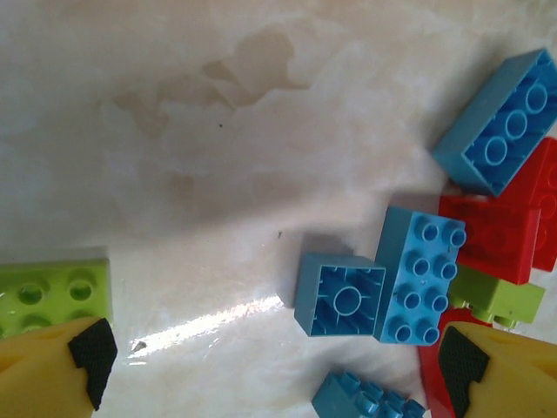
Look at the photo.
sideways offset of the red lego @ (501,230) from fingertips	right 9.9 cm
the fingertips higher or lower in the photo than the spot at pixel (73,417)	higher
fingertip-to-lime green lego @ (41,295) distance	9.1 cm
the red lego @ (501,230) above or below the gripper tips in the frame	above
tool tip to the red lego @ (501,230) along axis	6.1 cm
